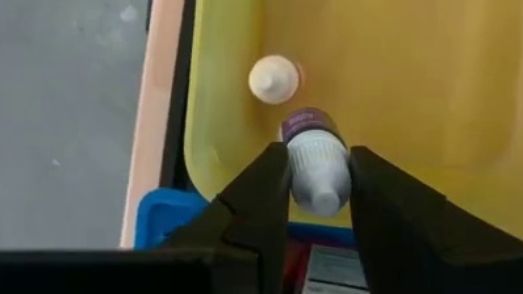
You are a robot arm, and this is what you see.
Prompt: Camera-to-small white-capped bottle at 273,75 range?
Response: 0.149 m

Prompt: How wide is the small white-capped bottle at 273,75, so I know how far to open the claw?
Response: 0.017 m

